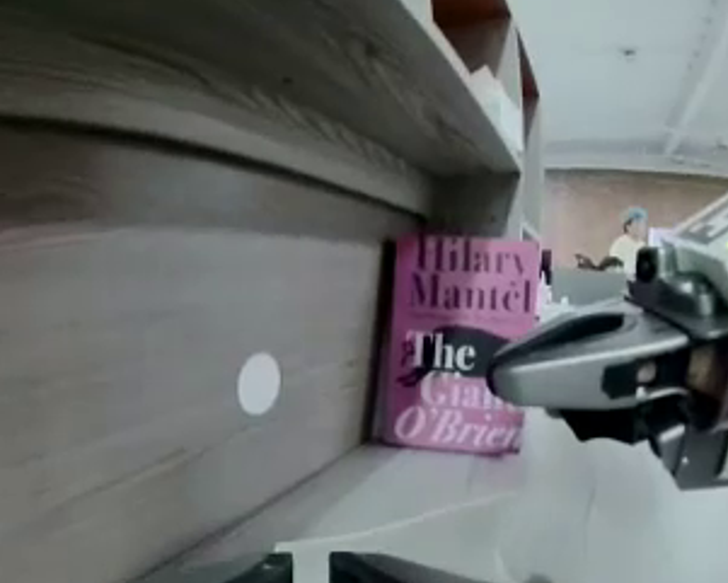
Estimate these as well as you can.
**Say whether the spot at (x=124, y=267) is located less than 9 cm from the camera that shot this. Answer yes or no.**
No

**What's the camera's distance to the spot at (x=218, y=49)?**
19.2 cm

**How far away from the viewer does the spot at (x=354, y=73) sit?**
23.7 cm

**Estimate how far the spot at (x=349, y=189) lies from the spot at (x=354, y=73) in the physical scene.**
13.2 cm

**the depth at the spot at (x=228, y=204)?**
24.9 cm

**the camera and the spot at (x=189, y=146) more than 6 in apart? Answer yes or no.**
Yes

